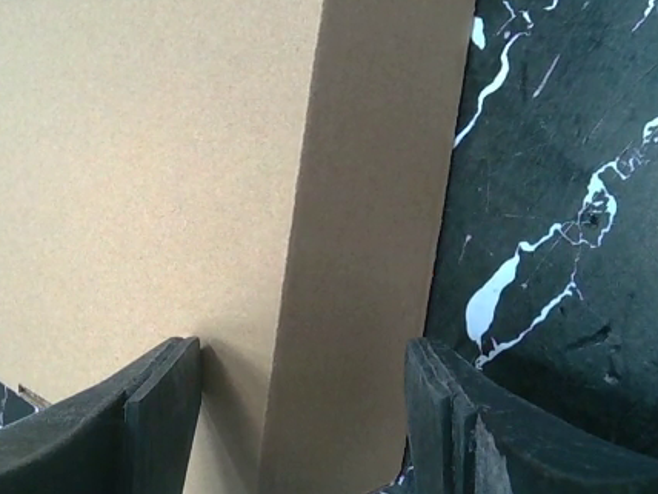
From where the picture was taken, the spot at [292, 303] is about 13 centimeters away.
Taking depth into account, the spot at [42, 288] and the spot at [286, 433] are 11 centimeters apart.
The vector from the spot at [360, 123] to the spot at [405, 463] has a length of 10 centimeters.
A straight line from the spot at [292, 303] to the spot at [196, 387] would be 3 centimeters long.
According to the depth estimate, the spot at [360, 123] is 14 centimeters from the camera.
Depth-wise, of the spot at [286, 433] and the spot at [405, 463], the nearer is the spot at [286, 433].
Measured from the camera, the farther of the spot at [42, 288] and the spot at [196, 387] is the spot at [42, 288].
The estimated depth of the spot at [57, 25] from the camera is 20 centimeters.
